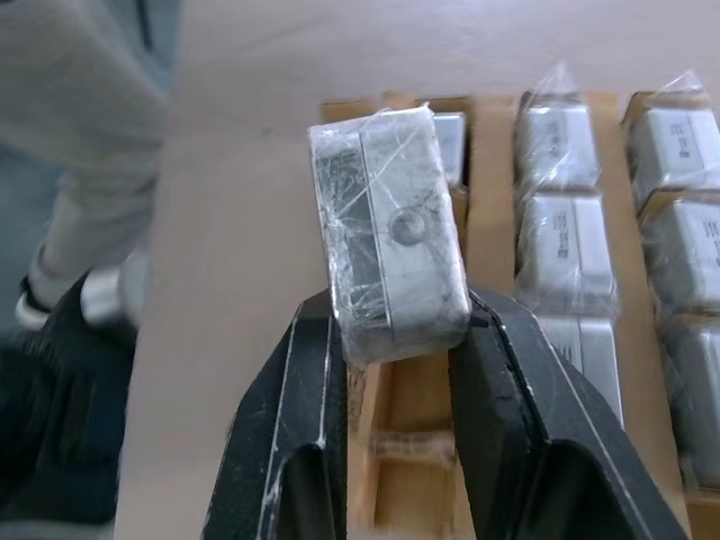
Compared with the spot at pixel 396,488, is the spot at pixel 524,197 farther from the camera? yes
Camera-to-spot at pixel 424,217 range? approximately 8.0 cm
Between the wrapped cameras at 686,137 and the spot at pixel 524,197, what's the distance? approximately 6.0 cm
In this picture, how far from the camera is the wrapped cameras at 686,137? approximately 15.4 cm
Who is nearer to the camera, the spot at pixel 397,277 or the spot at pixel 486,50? the spot at pixel 397,277
